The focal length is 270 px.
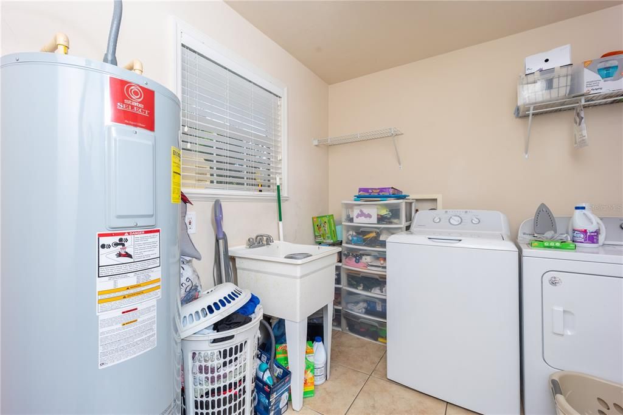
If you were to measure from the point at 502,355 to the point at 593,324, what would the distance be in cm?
41

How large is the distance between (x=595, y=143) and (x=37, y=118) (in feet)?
9.54

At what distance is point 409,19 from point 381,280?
1.98 m

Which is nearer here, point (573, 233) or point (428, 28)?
point (573, 233)

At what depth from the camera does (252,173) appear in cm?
196

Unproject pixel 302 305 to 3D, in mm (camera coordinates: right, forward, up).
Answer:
(-52, 1455, -534)

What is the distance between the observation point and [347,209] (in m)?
2.43

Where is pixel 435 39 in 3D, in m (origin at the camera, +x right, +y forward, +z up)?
(1.00, 2.13, 1.34)

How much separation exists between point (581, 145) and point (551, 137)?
20cm

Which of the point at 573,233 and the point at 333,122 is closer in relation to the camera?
the point at 573,233

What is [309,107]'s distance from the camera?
2613 millimetres

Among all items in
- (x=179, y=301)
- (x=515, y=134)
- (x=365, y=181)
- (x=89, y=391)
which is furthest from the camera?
(x=365, y=181)

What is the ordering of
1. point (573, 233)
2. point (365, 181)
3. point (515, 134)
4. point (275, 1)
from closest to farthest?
1. point (573, 233)
2. point (275, 1)
3. point (515, 134)
4. point (365, 181)

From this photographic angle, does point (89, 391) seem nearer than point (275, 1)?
Yes

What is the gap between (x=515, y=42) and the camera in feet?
6.75

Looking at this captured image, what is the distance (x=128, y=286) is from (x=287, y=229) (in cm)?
158

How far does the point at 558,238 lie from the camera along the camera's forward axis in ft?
4.81

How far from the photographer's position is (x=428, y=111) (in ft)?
7.88

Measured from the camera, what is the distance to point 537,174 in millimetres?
2004

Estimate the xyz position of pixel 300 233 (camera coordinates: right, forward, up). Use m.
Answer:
(-0.10, 2.46, -0.24)

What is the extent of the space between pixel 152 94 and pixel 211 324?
89 centimetres

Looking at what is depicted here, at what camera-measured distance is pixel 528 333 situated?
52.2 inches

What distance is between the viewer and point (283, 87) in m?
2.24
